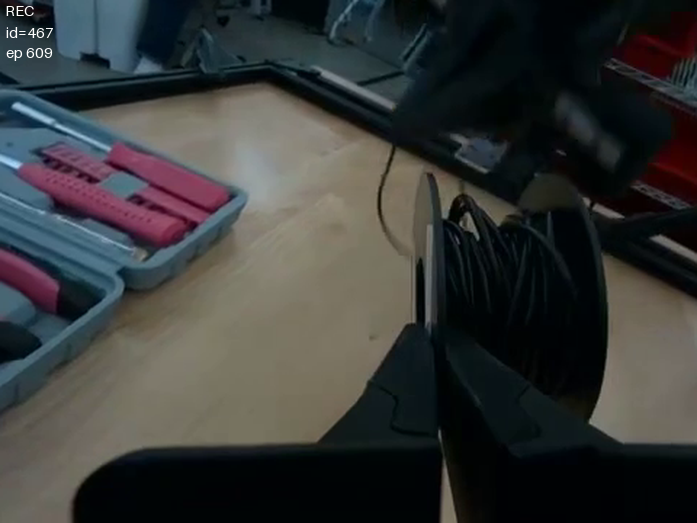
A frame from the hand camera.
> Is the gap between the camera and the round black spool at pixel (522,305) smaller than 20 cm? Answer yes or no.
yes
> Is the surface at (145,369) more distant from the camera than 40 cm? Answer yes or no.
no
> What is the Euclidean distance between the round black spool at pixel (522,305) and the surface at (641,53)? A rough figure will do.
approx. 191 cm
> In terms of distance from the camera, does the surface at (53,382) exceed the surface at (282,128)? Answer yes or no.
no
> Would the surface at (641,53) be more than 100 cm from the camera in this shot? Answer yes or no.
yes
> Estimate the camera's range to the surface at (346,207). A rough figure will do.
approx. 44 cm
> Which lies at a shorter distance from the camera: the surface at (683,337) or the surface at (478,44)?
the surface at (478,44)
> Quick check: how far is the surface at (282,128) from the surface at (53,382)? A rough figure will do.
approx. 39 cm
